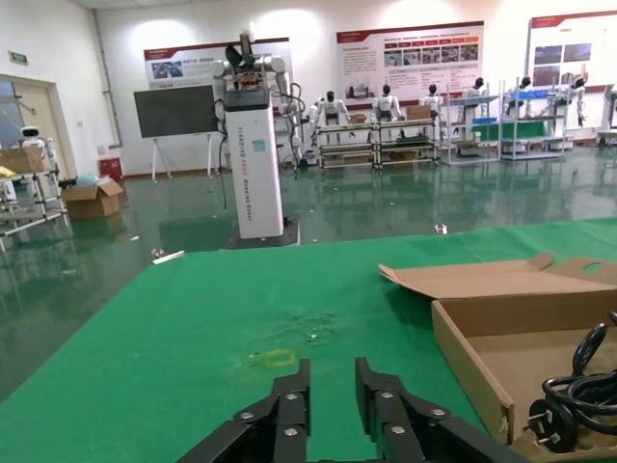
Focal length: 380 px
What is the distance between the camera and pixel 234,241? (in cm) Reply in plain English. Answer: The estimated depth of pixel 234,241 from the camera is 294.4 centimeters.
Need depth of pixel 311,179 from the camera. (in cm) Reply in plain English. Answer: Along the camera's viewing axis, pixel 311,179 is 533.6 centimeters out.
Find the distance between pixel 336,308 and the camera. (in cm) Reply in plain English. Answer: The range from the camera to pixel 336,308 is 61.9 centimeters.
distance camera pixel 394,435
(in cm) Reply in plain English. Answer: From the lens, pixel 394,435 is about 11.1 centimeters away.
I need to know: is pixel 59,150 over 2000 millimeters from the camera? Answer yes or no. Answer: Yes.
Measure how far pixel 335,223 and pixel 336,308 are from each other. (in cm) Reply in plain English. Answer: distance from pixel 335,223 to pixel 336,308 is roughly 289.8 centimeters
